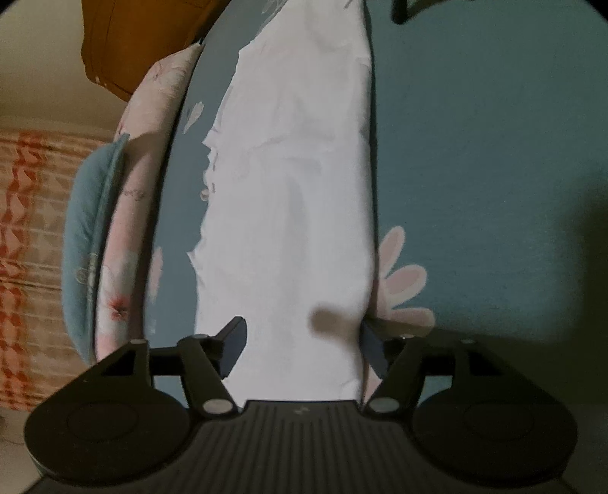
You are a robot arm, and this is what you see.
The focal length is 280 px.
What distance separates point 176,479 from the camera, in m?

0.035 m

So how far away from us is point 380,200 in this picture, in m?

0.153 m

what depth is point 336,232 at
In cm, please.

17.6 cm

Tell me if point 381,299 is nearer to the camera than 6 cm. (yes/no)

no

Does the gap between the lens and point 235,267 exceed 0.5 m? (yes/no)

no

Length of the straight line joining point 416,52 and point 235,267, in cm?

24.2 cm

